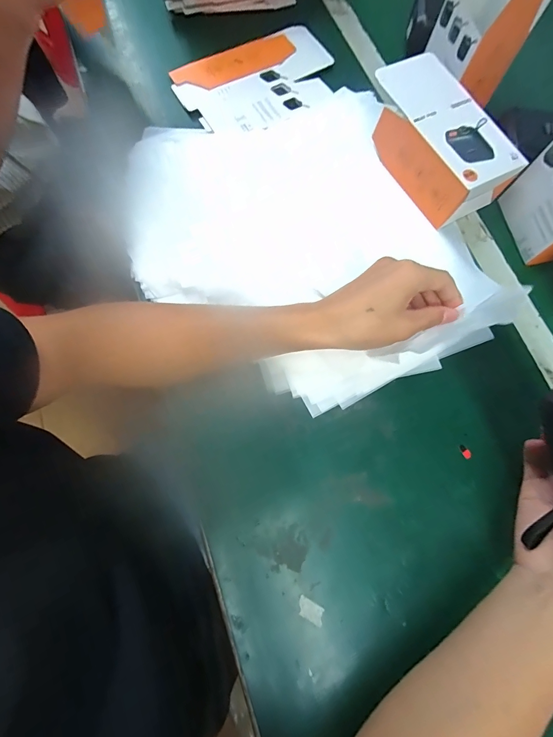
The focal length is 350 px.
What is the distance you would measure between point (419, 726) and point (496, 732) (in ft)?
0.159

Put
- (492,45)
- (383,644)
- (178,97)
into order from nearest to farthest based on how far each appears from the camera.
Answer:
(383,644), (492,45), (178,97)

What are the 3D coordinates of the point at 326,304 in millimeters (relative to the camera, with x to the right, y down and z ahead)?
(47, -59, 322)

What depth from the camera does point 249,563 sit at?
1.045 ft

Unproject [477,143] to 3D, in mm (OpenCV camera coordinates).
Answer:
(229, -257, 395)

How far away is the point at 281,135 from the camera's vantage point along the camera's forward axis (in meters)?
0.476

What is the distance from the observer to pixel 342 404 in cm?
36.7

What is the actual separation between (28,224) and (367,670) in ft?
2.500

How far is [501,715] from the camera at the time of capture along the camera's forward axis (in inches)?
9.11

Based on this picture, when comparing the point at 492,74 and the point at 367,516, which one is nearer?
the point at 367,516

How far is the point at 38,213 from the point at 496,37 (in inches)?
27.16

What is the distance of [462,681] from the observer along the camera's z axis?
253 millimetres

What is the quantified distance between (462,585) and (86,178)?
0.783 meters

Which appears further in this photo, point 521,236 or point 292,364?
point 521,236

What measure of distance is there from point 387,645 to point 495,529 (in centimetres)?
14.5

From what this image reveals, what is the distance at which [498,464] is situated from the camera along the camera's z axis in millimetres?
356

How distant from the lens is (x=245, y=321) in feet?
1.033

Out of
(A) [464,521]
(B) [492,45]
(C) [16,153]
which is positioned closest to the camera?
(A) [464,521]

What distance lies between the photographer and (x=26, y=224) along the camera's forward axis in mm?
583

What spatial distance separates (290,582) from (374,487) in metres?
0.117

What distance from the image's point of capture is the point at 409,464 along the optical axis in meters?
0.349

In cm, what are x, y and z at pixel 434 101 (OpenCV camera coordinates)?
(18.3, -30.9, 40.1)

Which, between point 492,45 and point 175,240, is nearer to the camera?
point 492,45
